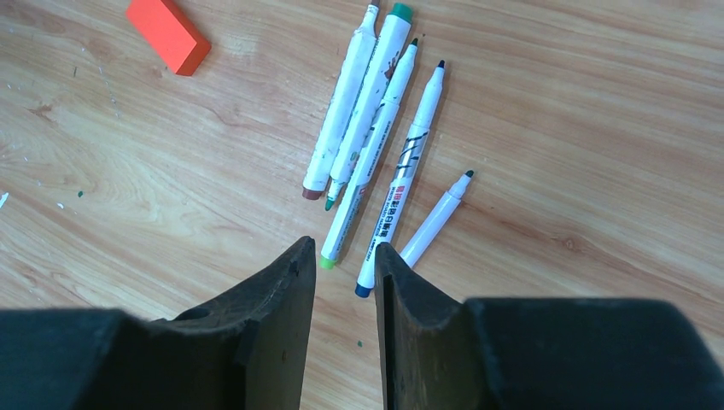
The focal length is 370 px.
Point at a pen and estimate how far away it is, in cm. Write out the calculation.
Location: (418, 132)
Endpoints: (362, 296), (443, 60)
Span in the image = √((443 - 362)² + (296 - 60)²) = 250 px
Actual span ≈ 13.1 cm
Distance = focal length · actual span / span in the image = 370 · 13.1 / 250 = 19.4 cm
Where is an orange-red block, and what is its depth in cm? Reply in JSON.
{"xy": [166, 29], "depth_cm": 21.1}
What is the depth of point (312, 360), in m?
0.237
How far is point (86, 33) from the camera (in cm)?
24.5
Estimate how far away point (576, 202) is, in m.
0.176
